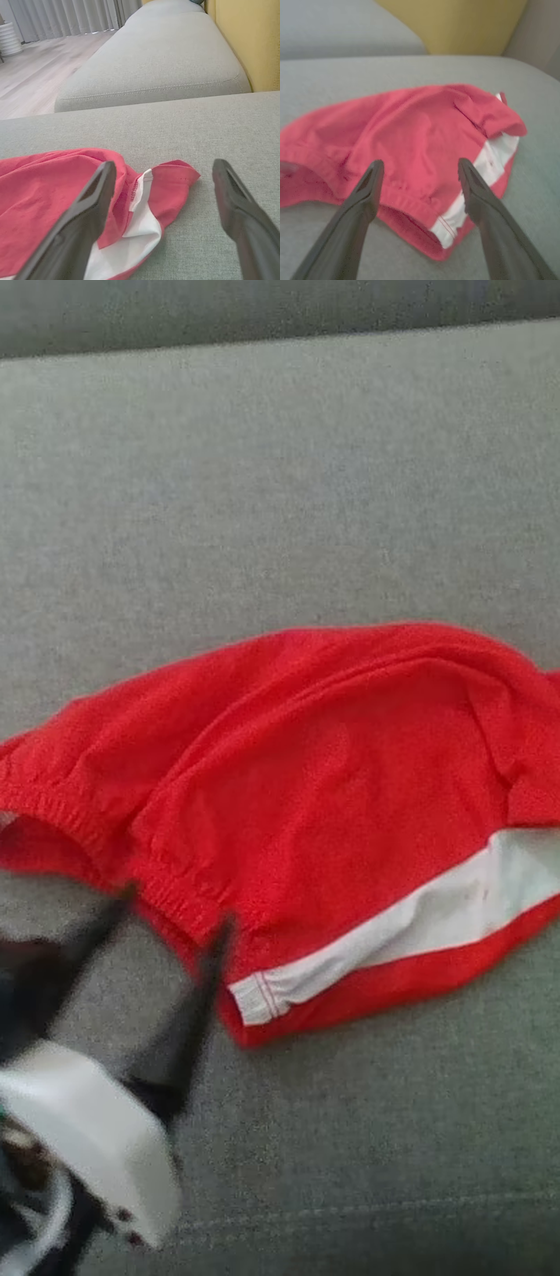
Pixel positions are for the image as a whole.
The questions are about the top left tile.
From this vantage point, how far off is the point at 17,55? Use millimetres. I'd estimate 3275 mm.
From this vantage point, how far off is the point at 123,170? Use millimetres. I'd estimate 233 mm.
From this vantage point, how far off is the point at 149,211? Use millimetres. I'd estimate 215 mm.
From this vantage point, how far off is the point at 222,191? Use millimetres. I'd estimate 87 mm.
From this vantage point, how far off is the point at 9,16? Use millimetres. I'd estimate 3625 mm.
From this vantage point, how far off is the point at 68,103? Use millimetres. I'd estimate 691 mm.
